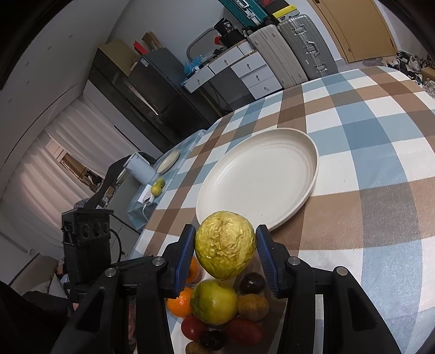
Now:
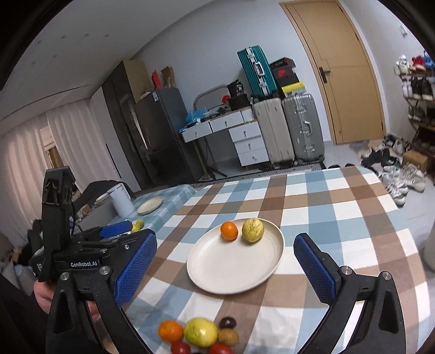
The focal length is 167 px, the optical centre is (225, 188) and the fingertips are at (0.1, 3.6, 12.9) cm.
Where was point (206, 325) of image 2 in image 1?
[216, 293]
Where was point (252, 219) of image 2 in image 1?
[270, 131]
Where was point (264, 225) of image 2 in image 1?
[286, 135]
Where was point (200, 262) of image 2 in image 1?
[213, 200]
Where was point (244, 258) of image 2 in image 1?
[266, 182]
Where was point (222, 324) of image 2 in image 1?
[243, 286]
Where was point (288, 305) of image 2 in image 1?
[339, 243]
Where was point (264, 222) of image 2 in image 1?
[284, 131]
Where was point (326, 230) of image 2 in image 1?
[366, 129]
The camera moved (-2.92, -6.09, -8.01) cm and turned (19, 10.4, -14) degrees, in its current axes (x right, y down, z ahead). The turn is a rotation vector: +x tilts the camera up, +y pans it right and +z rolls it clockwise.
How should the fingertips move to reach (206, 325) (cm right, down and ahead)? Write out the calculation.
Same point in image 1: (216, 293)
Lens distortion: large, but it mostly cancels out here
Corrected for the turn = (216, 293) rotated by (-19, -10.4, 14) degrees = (131, 391)
Disparity in x = 131 - 206 = -75 px
Pixels from centre = 131 - 225 = -94 px
Depth = (focal length * move right - pixels from centre * move ahead) / disparity = (167 * (-2.92) - (-94) * (-8.01)) / (-75) = (-487.64 - 752.94) / (-75) = -1240.58 / (-75) = 16.5 cm
Right of the camera ≈ -2.5 cm
Down from the camera ≈ 18.3 cm
From the fingertips = (right, down, depth) - fingertips = (-2.5, 18.3, 16.5) - (0.1, 3.6, 12.9) = (-2.6, 14.7, 3.6) cm
Is that point where the fingertips would close? no
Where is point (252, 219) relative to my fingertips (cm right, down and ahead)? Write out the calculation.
Same point in image 1: (270, 131)
Lens distortion: too large to triangulate
Depth by eye ≈ 34.4 cm
Right of the camera ≈ 5.9 cm
Down from the camera ≈ 6.5 cm
From the fingertips = (right, down, depth) - fingertips = (5.9, 6.5, 34.4) - (0.1, 3.6, 12.9) = (5.8, 2.9, 21.5) cm
Is that point where the fingertips would close? no
